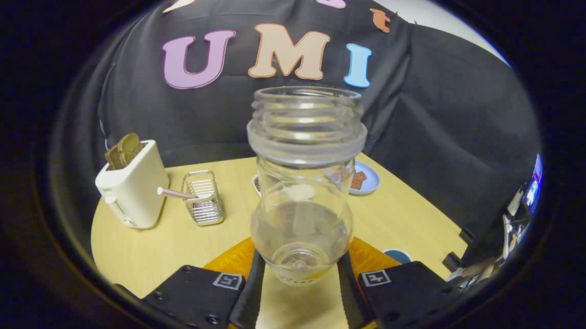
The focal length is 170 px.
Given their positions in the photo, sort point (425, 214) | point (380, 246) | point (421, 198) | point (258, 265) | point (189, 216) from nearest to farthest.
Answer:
point (258, 265)
point (380, 246)
point (189, 216)
point (425, 214)
point (421, 198)

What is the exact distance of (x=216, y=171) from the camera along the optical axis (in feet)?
1.67

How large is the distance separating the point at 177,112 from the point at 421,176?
4.476 ft

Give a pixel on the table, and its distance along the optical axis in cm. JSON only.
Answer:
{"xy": [175, 244], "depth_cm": 24.5}

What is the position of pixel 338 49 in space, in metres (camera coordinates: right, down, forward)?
(0.206, -0.633, 0.590)

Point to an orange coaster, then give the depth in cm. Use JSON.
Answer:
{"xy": [232, 258], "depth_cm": 9.3}

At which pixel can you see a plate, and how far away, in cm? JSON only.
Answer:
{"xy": [364, 179], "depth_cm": 52.9}

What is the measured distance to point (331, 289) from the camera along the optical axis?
0.20 meters

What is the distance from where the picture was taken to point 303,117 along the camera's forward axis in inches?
2.24

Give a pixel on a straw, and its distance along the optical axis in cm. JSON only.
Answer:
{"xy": [175, 194], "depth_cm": 22.8}

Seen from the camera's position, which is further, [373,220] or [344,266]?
[373,220]

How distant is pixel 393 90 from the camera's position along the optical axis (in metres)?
0.81

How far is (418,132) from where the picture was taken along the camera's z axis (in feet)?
2.70

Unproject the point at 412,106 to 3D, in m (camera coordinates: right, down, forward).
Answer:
(0.764, -0.441, 0.818)

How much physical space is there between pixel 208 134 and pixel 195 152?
106 mm

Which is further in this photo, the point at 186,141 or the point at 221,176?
the point at 186,141

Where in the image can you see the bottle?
(303, 193)

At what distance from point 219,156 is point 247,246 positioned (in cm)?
65.1

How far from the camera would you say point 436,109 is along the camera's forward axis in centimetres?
68.7

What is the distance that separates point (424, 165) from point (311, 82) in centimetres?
87.2

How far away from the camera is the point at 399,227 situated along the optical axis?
1.106ft

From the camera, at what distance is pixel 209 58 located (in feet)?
1.46
